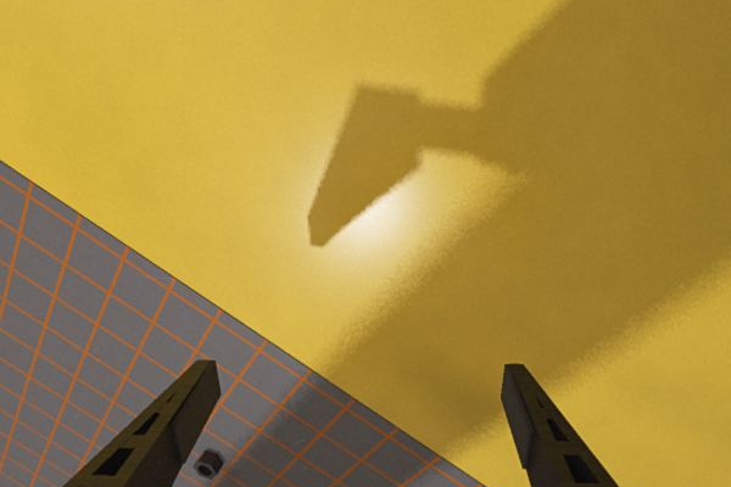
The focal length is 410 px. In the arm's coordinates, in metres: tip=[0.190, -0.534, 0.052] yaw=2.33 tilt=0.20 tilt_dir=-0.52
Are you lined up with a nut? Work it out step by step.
Nut: at (208, 464)
Where the gripper would land: (391, 290)
Error right in the picture ≈ -0.100 m
Error up in the picture ≈ -0.123 m
Picture right, in the arm's axes = (cos(yaw), sin(yaw)) = (cos(2.33), sin(2.33)) = (-0.688, 0.725)
Picture up, in the arm's axes = (-sin(yaw), cos(yaw)) = (-0.725, -0.688)
Move = error right * picture right + error up * picture up = -0.100 * (-0.688, 0.725) + (-0.123) * (-0.725, -0.688) = (0.158, 0.012) m
New position = tip + move = (0.190, -0.534) + (0.158, 0.012) = (0.348, -0.522) m
Length of the move = sqrt(0.158^2 + 0.012^2) = 0.158 m
Lined up (within 0.02 m)? 0.158 >= 0.02, so no
